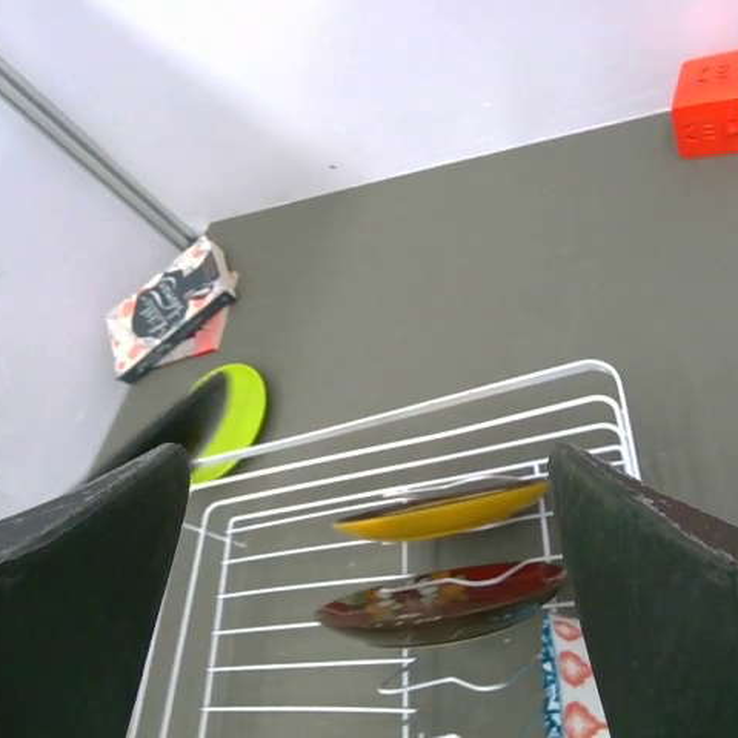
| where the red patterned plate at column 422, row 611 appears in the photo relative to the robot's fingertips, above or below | below |
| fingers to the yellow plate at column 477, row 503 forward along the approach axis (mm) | 85 |
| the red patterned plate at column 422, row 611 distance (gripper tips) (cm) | 20.0 |
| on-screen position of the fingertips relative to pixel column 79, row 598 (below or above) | above |
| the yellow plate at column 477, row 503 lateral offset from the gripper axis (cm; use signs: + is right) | 5.8 |
